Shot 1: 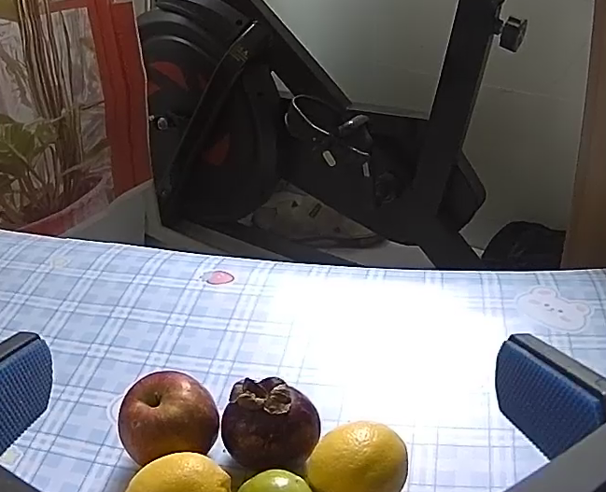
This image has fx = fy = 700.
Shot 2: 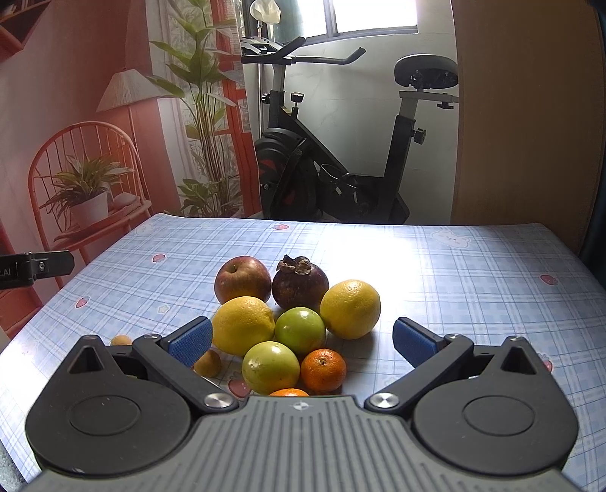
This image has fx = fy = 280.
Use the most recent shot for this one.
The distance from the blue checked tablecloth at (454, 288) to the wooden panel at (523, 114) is 14.4 inches.
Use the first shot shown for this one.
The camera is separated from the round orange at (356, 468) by 14.6 inches.
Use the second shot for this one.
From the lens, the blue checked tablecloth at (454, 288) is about 12.1 inches away.
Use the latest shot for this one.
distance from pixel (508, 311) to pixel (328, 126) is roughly 49.1 inches
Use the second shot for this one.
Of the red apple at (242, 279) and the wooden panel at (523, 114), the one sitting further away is the wooden panel.
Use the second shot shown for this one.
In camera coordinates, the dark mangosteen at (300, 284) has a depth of 11.1 inches.
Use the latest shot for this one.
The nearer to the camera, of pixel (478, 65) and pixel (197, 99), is pixel (478, 65).
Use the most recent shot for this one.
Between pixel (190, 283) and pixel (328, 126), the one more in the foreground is pixel (190, 283).
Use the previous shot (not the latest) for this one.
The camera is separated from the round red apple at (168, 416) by 15.8 inches.
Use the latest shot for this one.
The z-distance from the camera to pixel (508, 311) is 10.0 inches.
